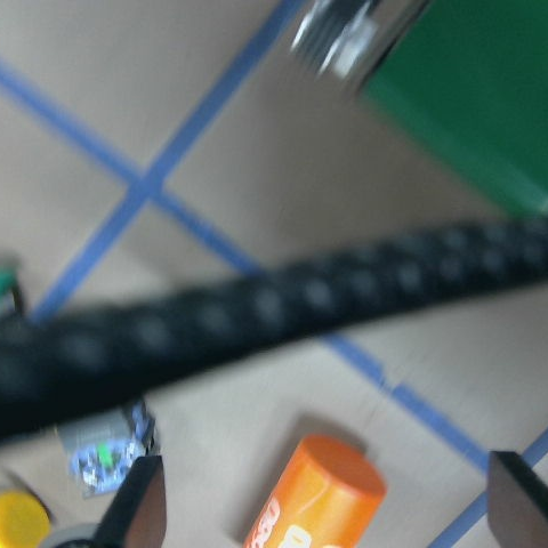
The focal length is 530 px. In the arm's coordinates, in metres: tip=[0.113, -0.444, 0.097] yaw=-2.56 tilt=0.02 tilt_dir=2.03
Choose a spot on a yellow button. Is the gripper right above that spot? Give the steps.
Yellow button: pixel (15, 520)
Going straight down, the gripper lands at: (307, 362)
Error right in the image: about -0.147 m
Error up in the image: about -0.074 m
Image right, in the arm's axes = (cos(yaw), sin(yaw)) = (cos(-2.56), sin(-2.56)) = (-0.836, -0.549)
Image up, in the arm's axes = (-sin(yaw), cos(yaw)) = (0.549, -0.836)
Move = error right * image right + error up * image up = -0.147 * (-0.836, -0.549) + (-0.074) * (0.549, -0.836) = (0.082, 0.143) m
Goal = tip + move = (0.113, -0.444) + (0.082, 0.143) = (0.195, -0.301) m
Length of the move = sqrt(0.082^2 + 0.143^2) = 0.165 m
Lined up (within 0.02 m)? 0.165 >= 0.02, so no
